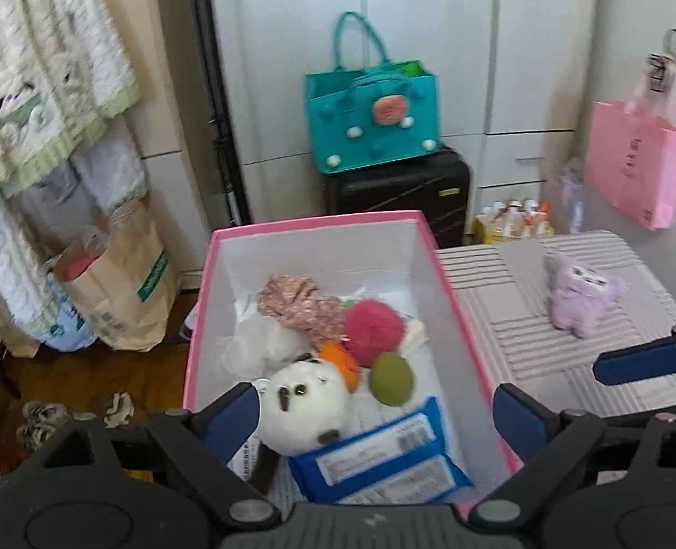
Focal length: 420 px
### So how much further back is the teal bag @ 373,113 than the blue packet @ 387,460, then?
Estimated 56.7 cm.

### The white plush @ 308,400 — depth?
Looks like 29.3 cm.

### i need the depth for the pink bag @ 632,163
That's 84.7 cm.

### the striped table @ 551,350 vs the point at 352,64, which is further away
The point at 352,64, by depth.

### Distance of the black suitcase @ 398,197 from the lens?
Looks like 95.8 cm.

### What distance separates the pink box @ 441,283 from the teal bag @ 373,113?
Estimated: 63.1 cm.

